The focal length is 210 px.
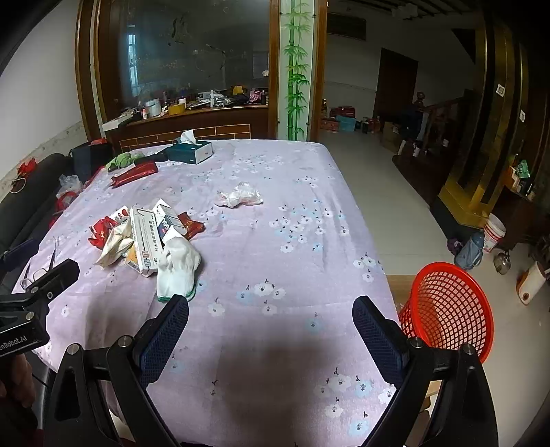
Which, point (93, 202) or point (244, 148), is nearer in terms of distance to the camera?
point (93, 202)

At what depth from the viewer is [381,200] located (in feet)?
6.17

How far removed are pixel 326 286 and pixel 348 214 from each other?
0.19 meters

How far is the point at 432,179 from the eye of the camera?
1.99 metres

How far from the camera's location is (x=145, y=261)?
0.931 ft

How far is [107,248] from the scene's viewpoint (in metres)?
0.29

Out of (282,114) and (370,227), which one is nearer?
(282,114)

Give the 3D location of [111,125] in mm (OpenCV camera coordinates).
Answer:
(-1110, -776, 998)

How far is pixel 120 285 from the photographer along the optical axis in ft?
0.94

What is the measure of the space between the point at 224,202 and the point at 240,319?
25.9 cm

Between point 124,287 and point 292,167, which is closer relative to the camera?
point 124,287

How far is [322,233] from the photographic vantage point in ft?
1.27

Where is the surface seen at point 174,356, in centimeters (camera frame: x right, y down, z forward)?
(-12.4, 15.2, 21.8)

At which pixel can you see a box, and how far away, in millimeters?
[146,237], 305 millimeters

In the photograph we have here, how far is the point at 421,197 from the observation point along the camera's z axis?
2.01 metres

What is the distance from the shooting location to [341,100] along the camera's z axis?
12.234ft

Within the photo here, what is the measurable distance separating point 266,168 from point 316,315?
18.02 inches

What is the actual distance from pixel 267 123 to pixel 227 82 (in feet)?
1.28
